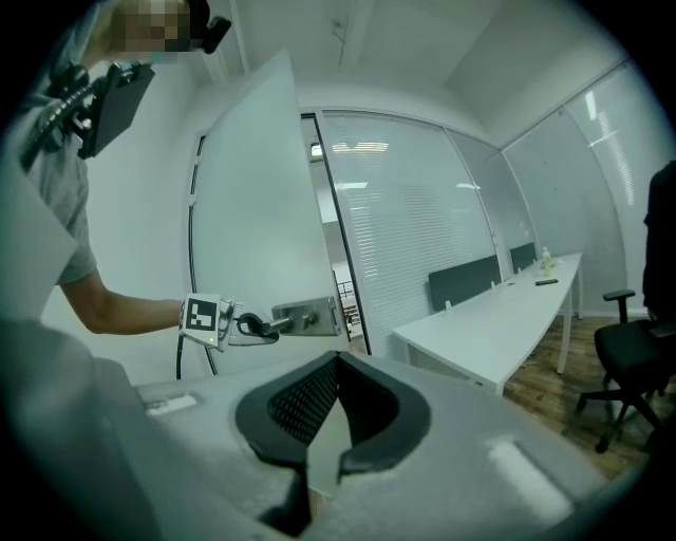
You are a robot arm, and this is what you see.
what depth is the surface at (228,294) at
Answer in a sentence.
It's roughly 68.2 cm from the lens.
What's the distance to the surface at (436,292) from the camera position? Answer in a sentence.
It's roughly 81.6 cm from the lens.
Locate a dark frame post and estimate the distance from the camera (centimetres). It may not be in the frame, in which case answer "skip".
(345,244), 80.2 cm
